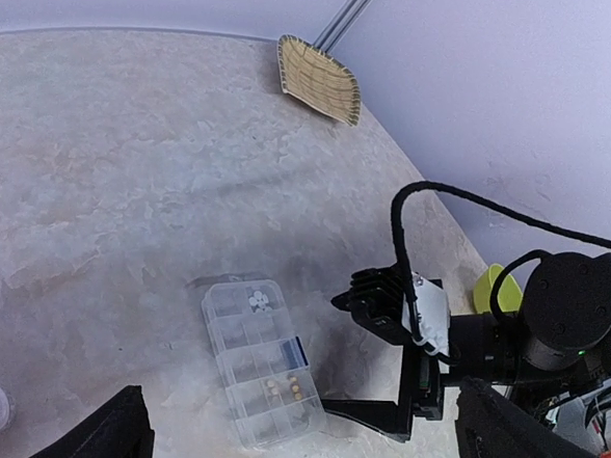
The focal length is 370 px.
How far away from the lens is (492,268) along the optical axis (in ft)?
1.640

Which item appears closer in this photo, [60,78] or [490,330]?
[490,330]

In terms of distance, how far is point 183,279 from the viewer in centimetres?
27.9

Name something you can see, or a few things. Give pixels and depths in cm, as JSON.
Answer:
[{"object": "blue clasp", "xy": [295, 350], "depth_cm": 30.0}]

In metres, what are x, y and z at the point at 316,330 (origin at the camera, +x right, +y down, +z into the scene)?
(0.010, 0.092, 0.326)

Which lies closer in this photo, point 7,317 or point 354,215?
point 7,317

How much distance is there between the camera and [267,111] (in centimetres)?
48.1

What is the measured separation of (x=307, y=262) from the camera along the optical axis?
0.367m

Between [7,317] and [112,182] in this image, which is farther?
[112,182]

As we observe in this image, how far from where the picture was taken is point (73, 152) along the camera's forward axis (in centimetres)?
27.7

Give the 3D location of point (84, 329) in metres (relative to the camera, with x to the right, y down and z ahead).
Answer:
(-0.149, 0.069, 0.212)

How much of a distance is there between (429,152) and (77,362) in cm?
70.0

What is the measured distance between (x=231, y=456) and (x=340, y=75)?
623mm

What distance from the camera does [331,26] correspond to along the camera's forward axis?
740 mm

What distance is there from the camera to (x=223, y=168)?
374 mm

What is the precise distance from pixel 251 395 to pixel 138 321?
100 millimetres

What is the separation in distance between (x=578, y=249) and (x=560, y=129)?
226 mm

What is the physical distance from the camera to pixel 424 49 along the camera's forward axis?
2.144 ft
